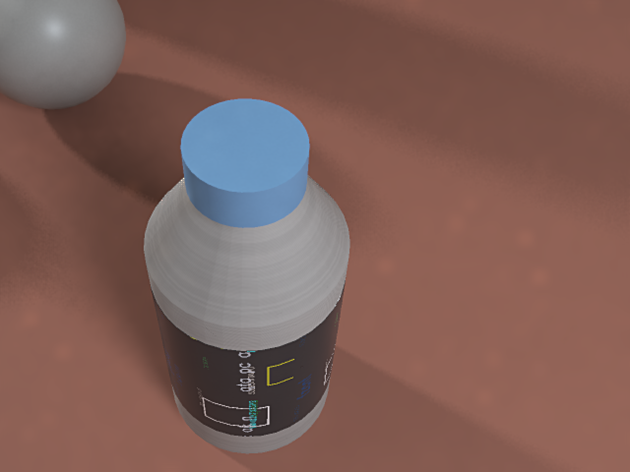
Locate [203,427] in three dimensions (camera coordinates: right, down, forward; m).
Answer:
(-0.037, 0.063, 0.254)

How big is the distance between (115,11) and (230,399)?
0.605ft

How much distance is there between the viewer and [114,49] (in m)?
0.329

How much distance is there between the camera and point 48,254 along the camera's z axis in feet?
1.005

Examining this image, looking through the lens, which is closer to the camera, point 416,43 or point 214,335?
point 214,335

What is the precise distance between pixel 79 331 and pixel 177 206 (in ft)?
0.375

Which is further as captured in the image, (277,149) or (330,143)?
(330,143)

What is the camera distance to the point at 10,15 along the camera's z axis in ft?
0.991

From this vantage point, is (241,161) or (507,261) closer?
(241,161)

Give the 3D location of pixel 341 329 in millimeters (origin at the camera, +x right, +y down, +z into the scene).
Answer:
(10, 36, 293)

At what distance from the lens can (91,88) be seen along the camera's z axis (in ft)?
1.084

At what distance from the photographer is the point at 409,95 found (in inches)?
14.66

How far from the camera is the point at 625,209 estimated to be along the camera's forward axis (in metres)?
0.336

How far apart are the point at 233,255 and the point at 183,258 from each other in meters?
0.014

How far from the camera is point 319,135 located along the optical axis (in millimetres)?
353

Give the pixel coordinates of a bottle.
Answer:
(247, 278)

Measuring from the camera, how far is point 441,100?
371 millimetres

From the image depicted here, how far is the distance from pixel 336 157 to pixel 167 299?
6.41 inches
